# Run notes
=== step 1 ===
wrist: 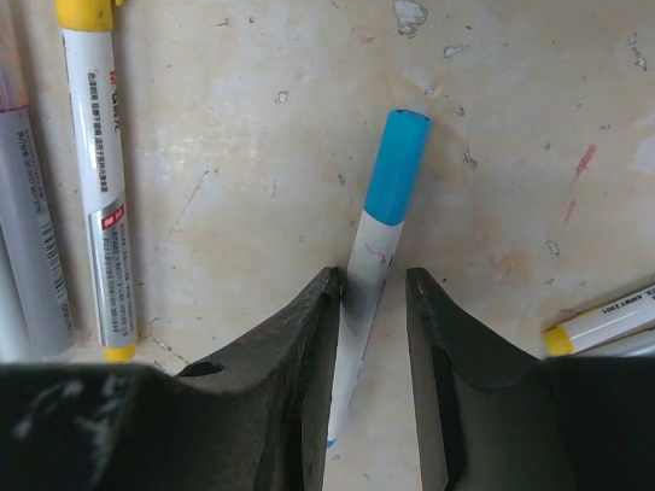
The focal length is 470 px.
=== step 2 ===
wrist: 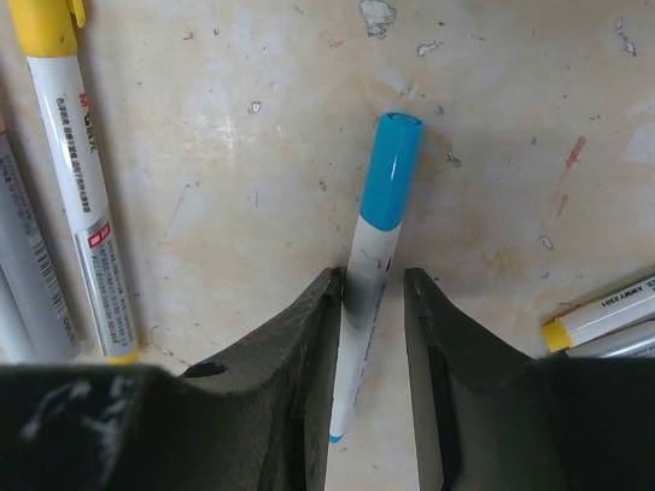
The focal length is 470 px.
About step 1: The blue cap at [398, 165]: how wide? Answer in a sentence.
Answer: It measures about 0.5 inches.
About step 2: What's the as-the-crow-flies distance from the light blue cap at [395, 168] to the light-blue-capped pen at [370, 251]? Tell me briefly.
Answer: Looks like 1.1 inches.
